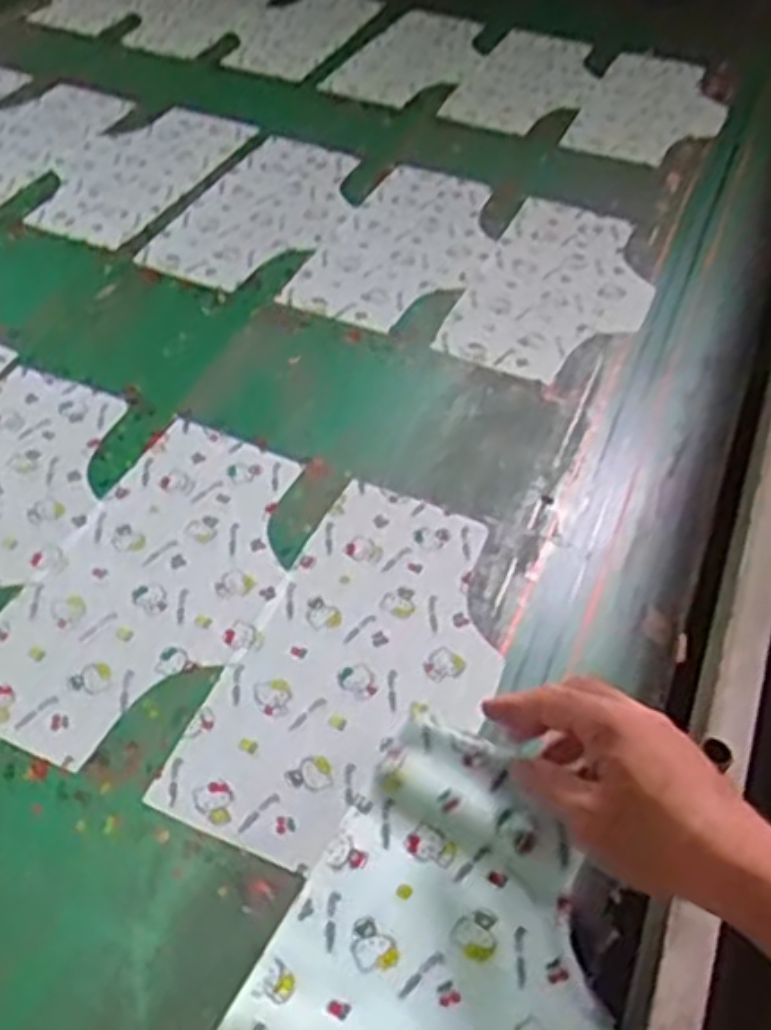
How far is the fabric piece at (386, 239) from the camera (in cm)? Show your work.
Opposite edges: (279, 300), (489, 191)
True size ≈ 25.2 cm
Size in the image = √((489 − 279)² + (300 − 191)²) = 237 px
Focal length ≈ 1060 px
Depth = focal length × true size / size in the image = 1060 × 25.2 / 237 = 112.7 cm
